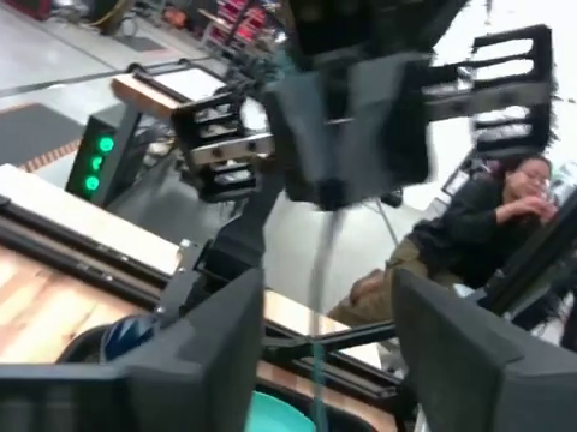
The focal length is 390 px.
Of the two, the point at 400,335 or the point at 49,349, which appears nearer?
the point at 400,335

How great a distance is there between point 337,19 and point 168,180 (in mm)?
2411

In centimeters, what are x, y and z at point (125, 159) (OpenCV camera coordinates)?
(-71.0, -24.9, 171.2)

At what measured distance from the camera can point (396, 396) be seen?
624mm

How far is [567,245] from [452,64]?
1.488ft

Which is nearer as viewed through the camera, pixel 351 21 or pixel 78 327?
pixel 351 21

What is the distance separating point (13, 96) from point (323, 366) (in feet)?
9.942

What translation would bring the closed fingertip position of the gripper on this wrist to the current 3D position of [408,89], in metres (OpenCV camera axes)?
(0.037, -0.072, 0.050)

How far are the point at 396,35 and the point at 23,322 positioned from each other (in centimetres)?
49.8

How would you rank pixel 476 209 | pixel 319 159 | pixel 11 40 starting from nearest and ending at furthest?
pixel 319 159
pixel 476 209
pixel 11 40

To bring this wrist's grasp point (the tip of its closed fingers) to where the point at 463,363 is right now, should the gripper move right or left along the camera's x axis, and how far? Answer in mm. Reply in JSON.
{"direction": "right", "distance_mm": 19}

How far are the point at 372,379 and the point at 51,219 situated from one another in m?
0.584

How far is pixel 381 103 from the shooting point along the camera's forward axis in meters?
0.160

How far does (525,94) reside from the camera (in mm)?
166

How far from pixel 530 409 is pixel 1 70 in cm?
380.2

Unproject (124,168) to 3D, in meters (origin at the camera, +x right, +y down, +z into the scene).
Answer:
(-0.745, -0.216, 1.783)

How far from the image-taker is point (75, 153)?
2477 millimetres

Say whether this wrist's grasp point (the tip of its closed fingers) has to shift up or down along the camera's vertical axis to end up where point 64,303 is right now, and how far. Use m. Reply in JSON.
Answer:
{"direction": "down", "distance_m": 0.092}

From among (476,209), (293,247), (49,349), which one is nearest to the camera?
(49,349)

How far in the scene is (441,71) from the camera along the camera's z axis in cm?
17.0

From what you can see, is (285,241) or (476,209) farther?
(285,241)

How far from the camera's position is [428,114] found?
0.539 ft

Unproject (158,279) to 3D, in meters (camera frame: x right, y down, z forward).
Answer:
(-0.200, 0.097, 0.602)

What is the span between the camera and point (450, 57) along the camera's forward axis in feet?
0.559

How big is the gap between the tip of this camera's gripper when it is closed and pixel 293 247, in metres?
2.771

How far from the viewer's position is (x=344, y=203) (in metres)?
0.168

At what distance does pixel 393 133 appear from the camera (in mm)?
164
